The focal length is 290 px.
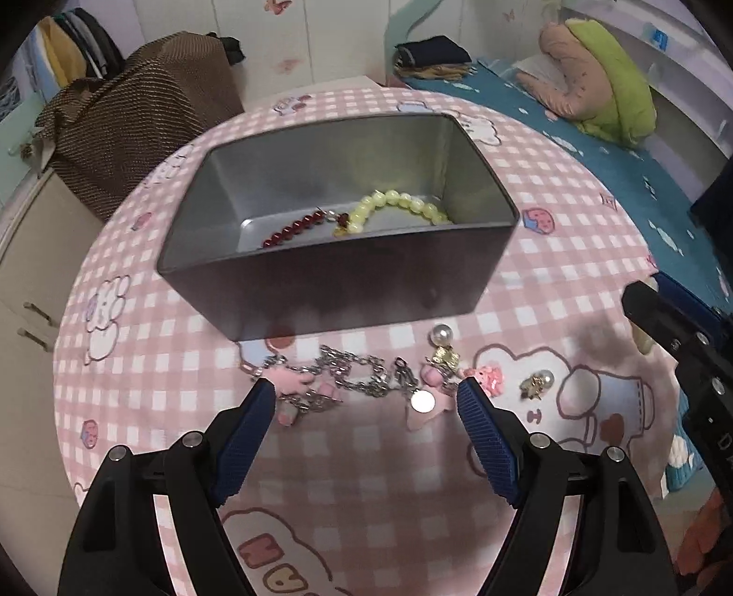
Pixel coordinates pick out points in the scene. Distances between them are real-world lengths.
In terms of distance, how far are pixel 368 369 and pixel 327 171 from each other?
0.397 feet

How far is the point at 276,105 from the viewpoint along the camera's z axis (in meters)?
0.311

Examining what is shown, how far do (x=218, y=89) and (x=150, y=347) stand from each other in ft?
3.115

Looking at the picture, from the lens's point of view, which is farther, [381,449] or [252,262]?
[381,449]

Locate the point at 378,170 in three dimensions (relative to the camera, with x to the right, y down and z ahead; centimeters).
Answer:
(0.7, -8.2, 17.3)

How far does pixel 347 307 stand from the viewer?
13.0 cm

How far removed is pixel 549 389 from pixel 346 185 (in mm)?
173

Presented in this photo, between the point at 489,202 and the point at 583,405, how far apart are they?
119 mm

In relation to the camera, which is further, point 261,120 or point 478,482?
point 261,120

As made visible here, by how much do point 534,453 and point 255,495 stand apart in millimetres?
122

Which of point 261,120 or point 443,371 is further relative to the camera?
point 261,120

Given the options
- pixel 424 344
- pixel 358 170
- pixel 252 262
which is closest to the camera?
pixel 252 262

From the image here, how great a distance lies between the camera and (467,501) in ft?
0.337

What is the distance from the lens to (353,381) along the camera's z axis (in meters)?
0.136

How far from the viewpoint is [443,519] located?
9.9cm

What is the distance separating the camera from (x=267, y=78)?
1.061 meters

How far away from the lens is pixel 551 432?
11.4 centimetres

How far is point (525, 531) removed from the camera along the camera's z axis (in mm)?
39

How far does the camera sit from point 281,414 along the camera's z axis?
0.130 metres

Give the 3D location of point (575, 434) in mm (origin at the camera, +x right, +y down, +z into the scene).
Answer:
(110, 71, 111)

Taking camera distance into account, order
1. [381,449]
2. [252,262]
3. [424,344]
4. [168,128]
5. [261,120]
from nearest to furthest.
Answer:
[252,262] < [381,449] < [424,344] < [261,120] < [168,128]

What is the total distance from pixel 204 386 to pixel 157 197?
22.8cm

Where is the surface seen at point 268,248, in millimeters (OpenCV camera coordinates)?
(-33, -17, 93)
